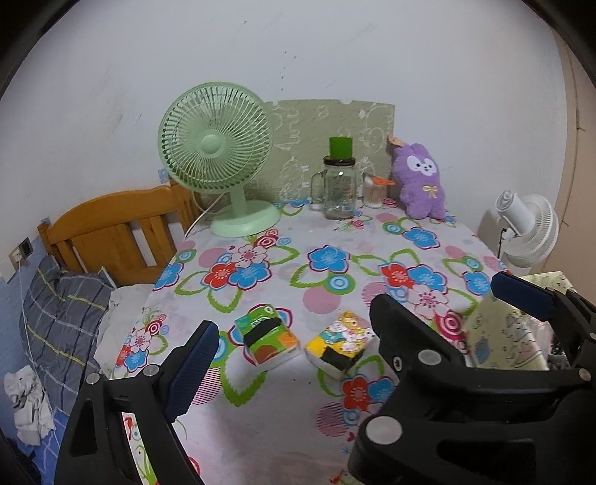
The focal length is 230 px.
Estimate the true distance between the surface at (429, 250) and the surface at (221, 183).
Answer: About 416 mm
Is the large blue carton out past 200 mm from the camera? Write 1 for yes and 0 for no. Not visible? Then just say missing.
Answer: missing
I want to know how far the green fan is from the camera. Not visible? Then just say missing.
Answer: About 342 mm
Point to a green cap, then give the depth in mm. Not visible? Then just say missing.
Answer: (341, 148), 434 mm
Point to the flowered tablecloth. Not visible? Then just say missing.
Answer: (261, 284)
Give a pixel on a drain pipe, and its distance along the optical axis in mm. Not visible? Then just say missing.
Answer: missing
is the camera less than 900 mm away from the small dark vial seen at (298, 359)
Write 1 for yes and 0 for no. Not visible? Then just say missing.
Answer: missing
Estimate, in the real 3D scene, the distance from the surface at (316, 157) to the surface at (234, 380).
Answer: About 543 mm
